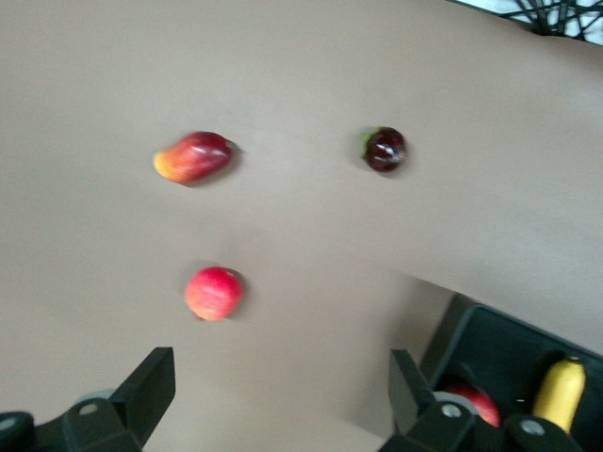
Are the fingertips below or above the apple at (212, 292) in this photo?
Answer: Below
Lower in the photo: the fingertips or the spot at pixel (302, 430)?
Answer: The spot at pixel (302, 430)
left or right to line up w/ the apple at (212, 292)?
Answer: Left
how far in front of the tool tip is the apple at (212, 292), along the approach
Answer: ~354 mm
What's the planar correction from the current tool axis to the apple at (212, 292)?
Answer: Left 122 mm, down 58 mm
